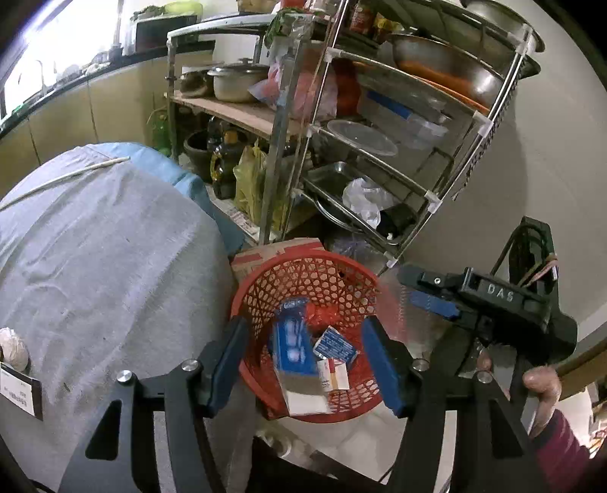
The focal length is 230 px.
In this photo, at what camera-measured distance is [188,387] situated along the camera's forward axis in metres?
0.06

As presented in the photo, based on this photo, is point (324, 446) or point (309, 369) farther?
point (324, 446)

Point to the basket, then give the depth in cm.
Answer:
(304, 266), 35.7 cm

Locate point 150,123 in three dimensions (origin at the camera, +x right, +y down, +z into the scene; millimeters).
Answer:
(-1005, -894, 1086)

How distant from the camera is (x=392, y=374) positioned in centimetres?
7.3

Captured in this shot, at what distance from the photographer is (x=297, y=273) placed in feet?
1.19

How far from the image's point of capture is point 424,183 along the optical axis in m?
0.74

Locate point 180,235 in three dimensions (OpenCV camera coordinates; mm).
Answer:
(-141, -28, 242)

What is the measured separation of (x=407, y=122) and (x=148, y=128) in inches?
60.32

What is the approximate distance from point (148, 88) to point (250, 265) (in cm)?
141.9

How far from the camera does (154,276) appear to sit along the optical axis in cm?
20.9

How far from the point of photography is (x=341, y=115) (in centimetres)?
58.2

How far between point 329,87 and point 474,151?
1.403ft

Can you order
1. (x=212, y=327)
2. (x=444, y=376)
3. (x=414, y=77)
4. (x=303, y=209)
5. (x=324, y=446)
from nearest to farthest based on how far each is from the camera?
(x=444, y=376) < (x=212, y=327) < (x=414, y=77) < (x=324, y=446) < (x=303, y=209)

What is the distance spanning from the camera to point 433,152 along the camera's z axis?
0.64 m

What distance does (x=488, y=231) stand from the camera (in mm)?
654

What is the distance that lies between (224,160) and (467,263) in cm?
101.9

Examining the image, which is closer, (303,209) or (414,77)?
(414,77)
